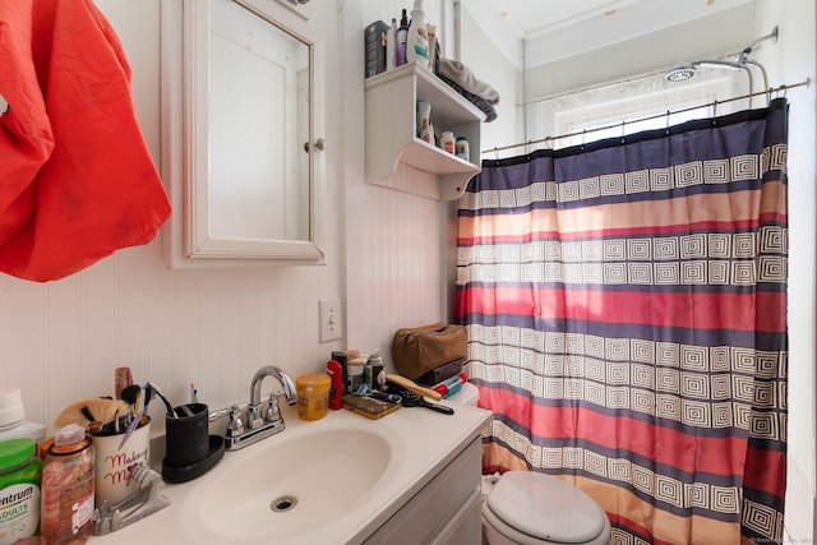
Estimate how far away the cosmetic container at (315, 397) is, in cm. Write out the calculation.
Endpoints: (313, 372), (313, 421)
True span ≈ 12.6 cm
Span in the image = 421 − 372 = 49 px
Focal length ≈ 350 px
Depth = focal length × true span ÷ span in the image = 350 × 12.6 ÷ 49 = 90.0 cm
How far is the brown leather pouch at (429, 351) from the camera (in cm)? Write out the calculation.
Endpoints: (391, 351), (467, 351)
True span ≈ 28.3 cm
Span in the image = 467 − 391 = 76 px
Depth = focal length × true span ÷ span in the image = 350 × 28.3 ÷ 76 = 130.3 cm
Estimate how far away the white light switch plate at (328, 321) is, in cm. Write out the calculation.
Endpoints: (329, 299), (330, 342)
True span ≈ 13.3 cm
Span in the image = √((330 − 329)² + (342 − 299)²) = 43 px
Depth = focal length × true span ÷ span in the image = 350 × 13.3 ÷ 43 = 108.3 cm
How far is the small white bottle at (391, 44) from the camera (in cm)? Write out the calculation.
Endpoints: (392, 19), (390, 70)
True span ≈ 16.8 cm
Span in the image = √((392 − 390)² + (70 − 19)²) = 51 px
Depth = focal length × true span ÷ span in the image = 350 × 16.8 ÷ 51 = 115.3 cm
